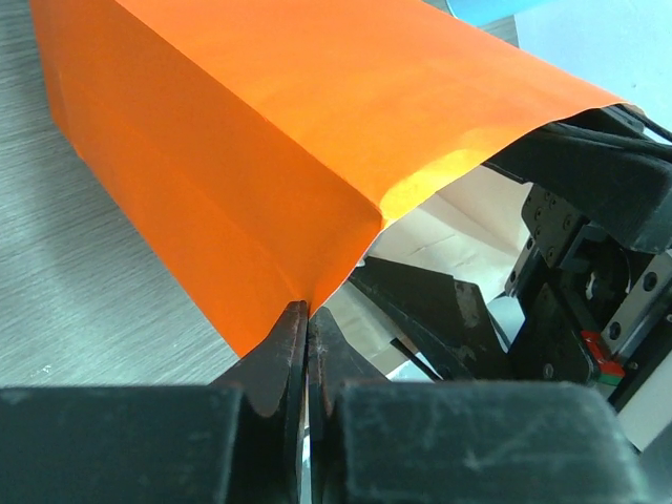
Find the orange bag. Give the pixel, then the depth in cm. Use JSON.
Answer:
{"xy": [288, 127], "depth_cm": 12.1}

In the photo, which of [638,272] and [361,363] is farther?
[638,272]

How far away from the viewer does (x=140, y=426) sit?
0.031m

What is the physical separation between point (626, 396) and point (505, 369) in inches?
2.12

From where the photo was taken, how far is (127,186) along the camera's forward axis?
22.6 cm

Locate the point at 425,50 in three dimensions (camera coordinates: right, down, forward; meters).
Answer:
(0.032, -0.072, 0.164)

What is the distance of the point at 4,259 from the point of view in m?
0.277

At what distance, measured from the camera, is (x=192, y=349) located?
36.8cm

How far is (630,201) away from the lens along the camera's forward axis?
0.126 m

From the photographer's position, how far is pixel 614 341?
0.498 feet

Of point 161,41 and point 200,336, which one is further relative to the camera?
point 200,336

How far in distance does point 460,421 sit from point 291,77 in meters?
0.128

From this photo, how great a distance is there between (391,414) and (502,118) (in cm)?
12.1

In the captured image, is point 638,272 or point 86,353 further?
point 86,353

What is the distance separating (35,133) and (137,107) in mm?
156

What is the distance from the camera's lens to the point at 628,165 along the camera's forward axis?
0.127 m

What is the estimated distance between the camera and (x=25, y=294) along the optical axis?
0.285m

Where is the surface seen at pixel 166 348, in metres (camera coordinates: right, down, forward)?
(-0.135, 0.076, 0.352)
